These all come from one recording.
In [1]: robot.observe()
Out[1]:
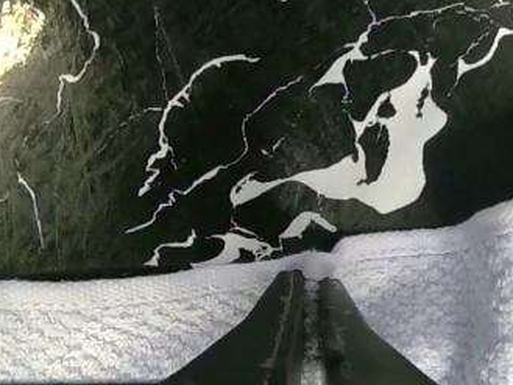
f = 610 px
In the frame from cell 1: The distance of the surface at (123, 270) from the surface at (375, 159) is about 6.5 centimetres.
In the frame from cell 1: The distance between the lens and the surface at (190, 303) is 14.5 centimetres.
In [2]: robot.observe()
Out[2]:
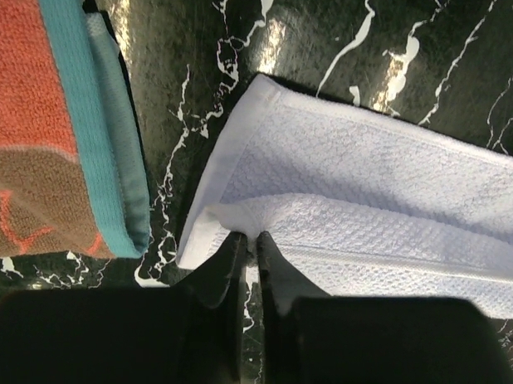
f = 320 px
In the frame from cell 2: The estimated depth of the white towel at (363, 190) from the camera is 18.3 centimetres.
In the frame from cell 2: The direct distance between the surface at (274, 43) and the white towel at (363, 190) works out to 9.5 centimetres.
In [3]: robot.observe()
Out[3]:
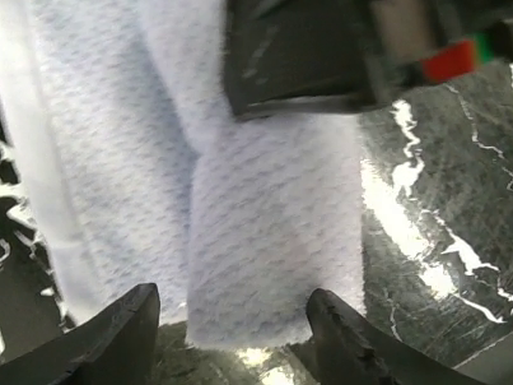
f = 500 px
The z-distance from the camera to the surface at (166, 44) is 14.4 centimetres.
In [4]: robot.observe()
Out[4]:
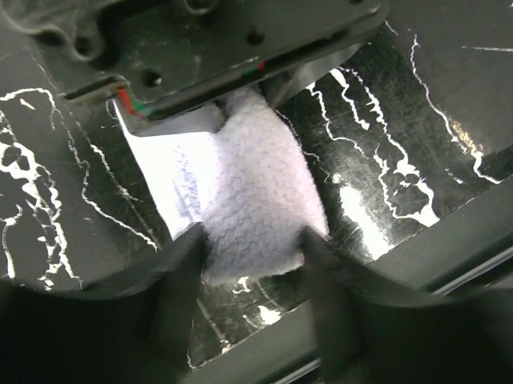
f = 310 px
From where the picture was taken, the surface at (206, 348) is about 19.3 centimetres away.
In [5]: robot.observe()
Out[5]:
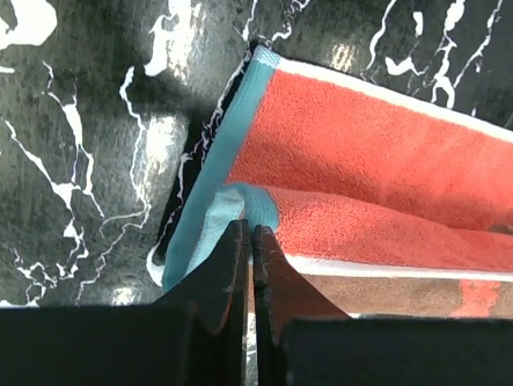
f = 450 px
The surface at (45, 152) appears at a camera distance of 17.6 centimetres.
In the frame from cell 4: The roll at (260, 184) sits 12.2 centimetres from the camera.
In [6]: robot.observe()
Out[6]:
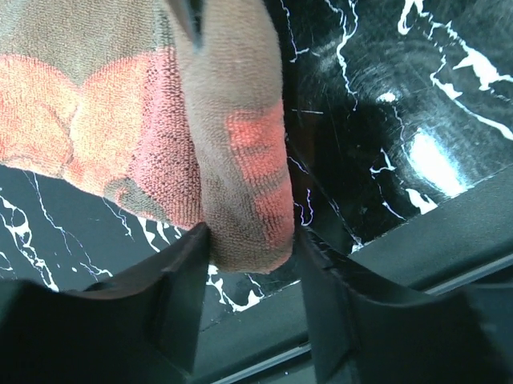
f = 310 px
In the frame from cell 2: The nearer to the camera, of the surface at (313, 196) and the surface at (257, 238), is the surface at (257, 238).
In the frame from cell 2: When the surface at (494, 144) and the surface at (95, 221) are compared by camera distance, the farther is the surface at (494, 144).
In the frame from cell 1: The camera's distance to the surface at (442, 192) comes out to 15.2 centimetres.
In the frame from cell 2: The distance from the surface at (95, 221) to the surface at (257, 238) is 7.5 centimetres.
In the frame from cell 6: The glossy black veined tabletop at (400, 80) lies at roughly 13.0 centimetres from the camera.
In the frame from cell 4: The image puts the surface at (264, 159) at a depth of 12.0 centimetres.
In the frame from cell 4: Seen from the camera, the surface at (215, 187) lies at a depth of 12.5 centimetres.
